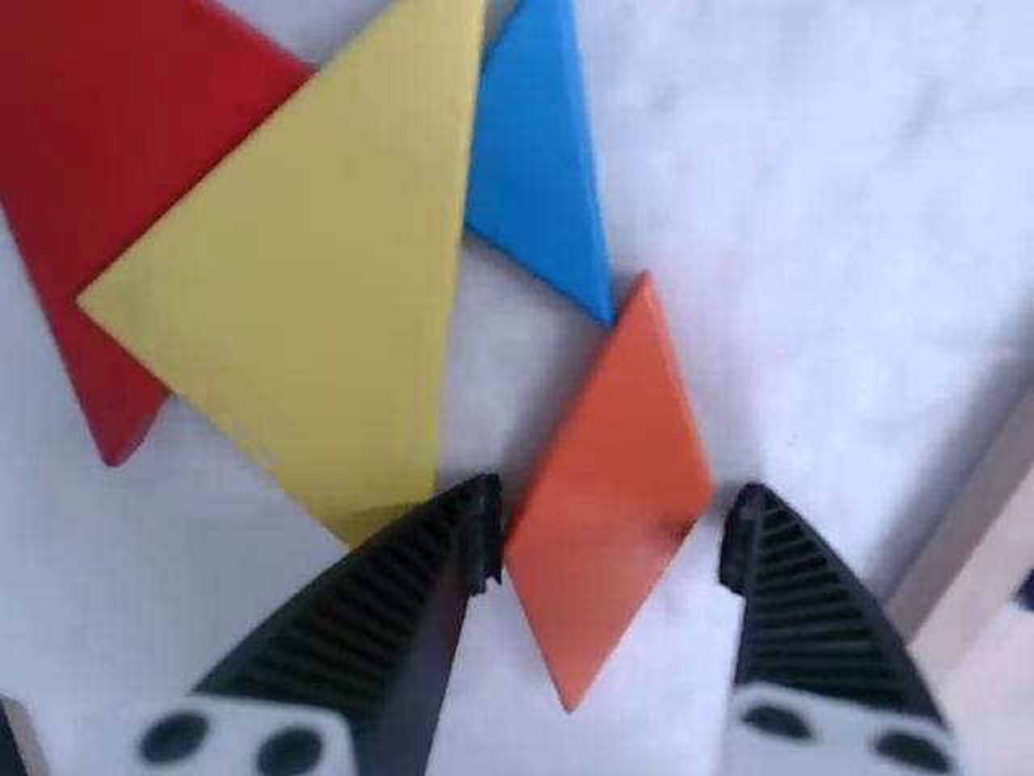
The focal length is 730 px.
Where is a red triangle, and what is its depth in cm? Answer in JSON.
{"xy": [113, 194], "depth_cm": 9.9}
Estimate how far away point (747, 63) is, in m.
0.093
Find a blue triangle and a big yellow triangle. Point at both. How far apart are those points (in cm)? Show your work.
Blue triangle: at (542, 154), depth ~ 9.1 cm
Big yellow triangle: at (325, 309), depth ~ 9.9 cm
Gap in the image plane ~ 3.5 cm
Depth gap = 9.9 - 9.1 = 0.8 cm
Total distance = sqrt(gap in the image plane**2 + depth gap**2) = sqrt(3.5**2 + 0.8**2) = 3.6 cm
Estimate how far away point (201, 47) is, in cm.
9.2
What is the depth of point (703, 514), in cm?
11.8
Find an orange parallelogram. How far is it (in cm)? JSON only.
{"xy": [606, 487], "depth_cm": 10.9}
